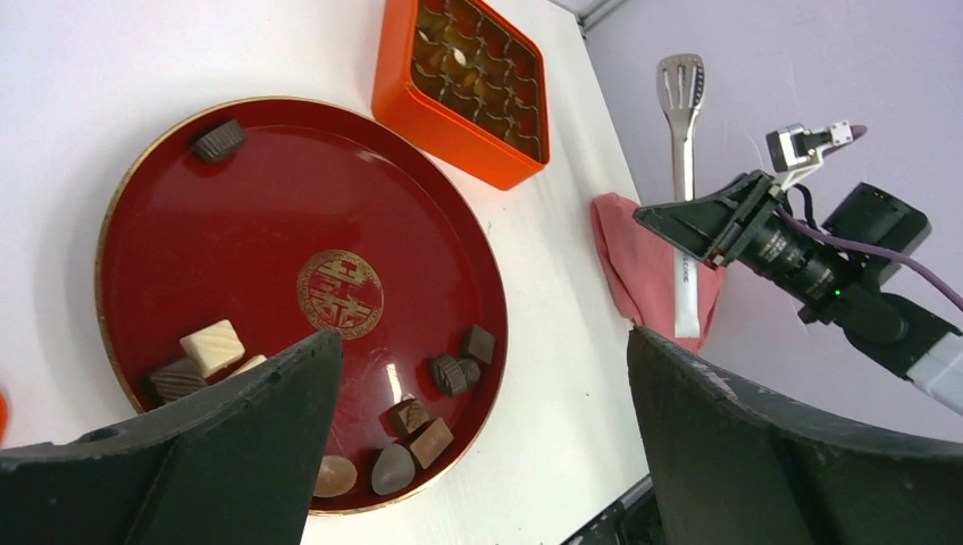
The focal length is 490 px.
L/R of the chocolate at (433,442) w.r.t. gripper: left
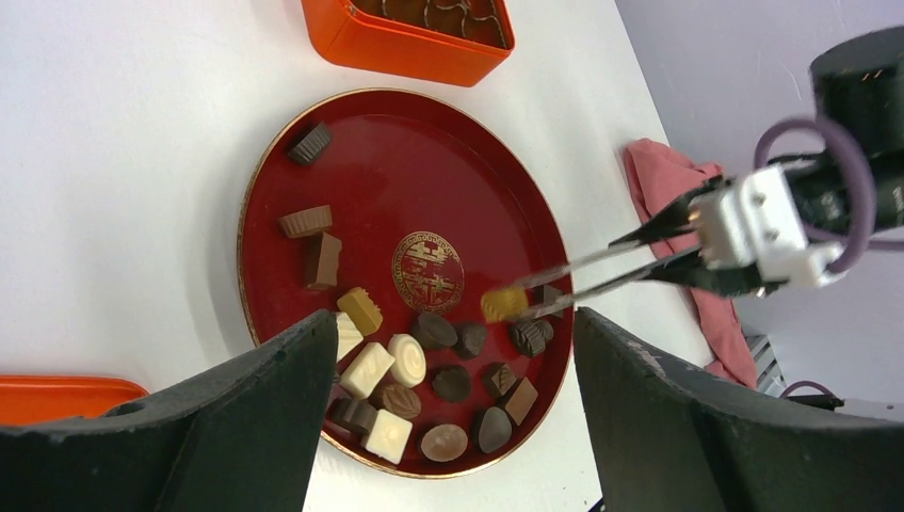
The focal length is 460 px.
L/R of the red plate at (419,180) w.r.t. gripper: left
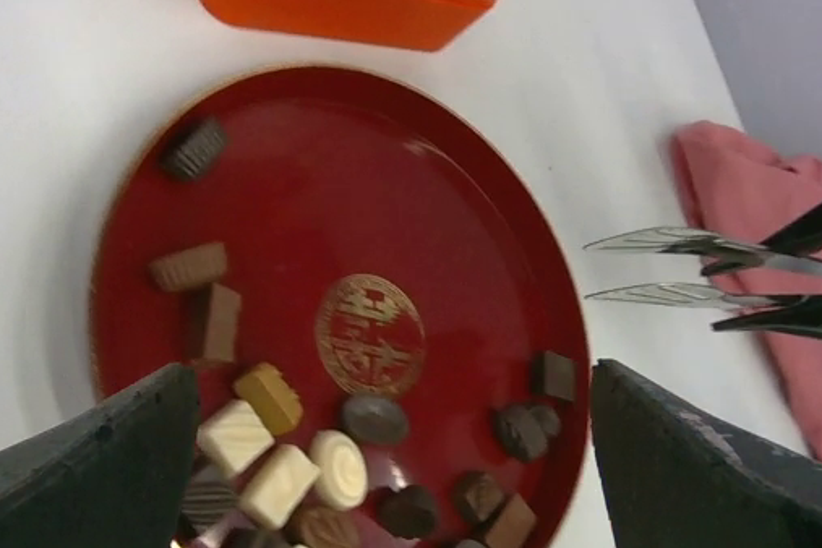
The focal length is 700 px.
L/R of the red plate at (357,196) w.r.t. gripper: left
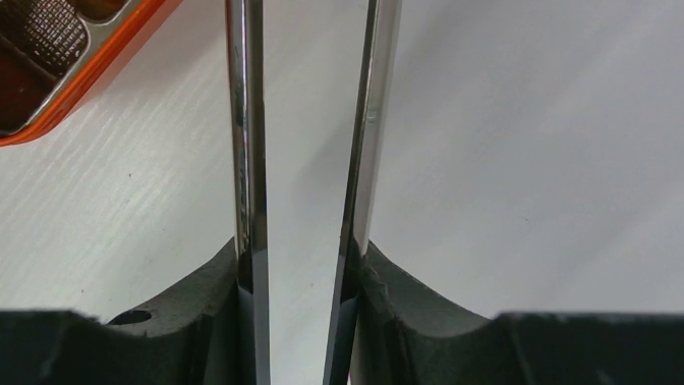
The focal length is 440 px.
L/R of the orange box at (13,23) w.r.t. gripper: left
